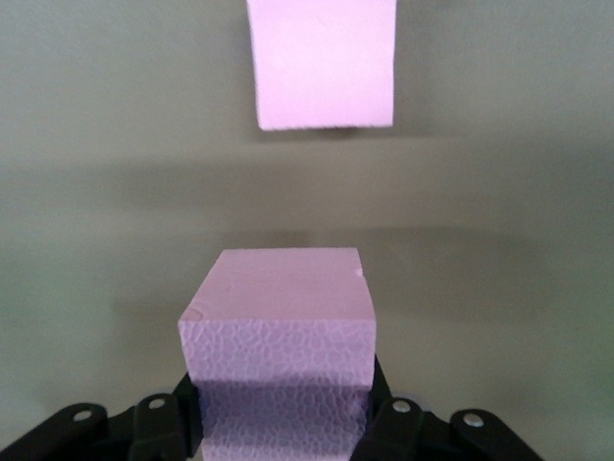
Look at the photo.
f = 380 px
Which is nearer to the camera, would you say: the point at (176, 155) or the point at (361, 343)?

The point at (361, 343).

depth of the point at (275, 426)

~4.9 inches.

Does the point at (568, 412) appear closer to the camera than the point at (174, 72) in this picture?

No.

